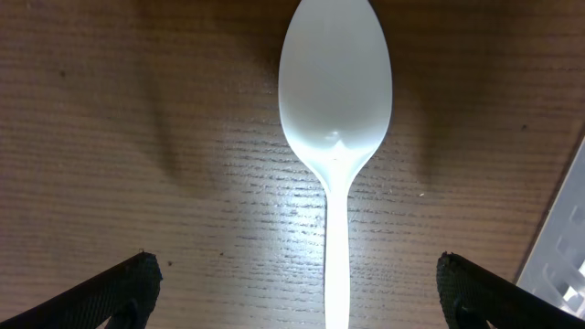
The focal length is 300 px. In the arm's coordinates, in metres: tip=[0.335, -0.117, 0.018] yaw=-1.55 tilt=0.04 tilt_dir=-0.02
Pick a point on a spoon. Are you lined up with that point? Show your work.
Spoon: pixel (334, 74)
Where the gripper would land: (292, 216)
Offset right in the picture: about 0.012 m
Offset up in the picture: about 0.058 m
Picture right, in the arm's axes = (cos(yaw), sin(yaw)) = (cos(-1.55), sin(-1.55)) = (0.021, -1.000)
Picture up, in the arm's axes = (-sin(yaw), cos(yaw)) = (1.000, 0.021)
Move = offset right * picture right + offset up * picture up = 0.012 * (0.021, -1.000) + 0.058 * (1.000, 0.021) = (0.058, -0.011) m
Target = tip + move = (0.335, -0.117) + (0.058, -0.011) = (0.393, -0.128) m
Length of the move = sqrt(0.058^2 + (-0.011)^2) = 0.059 m
Lined up (within 0.02 m)? 0.059 >= 0.02, so no
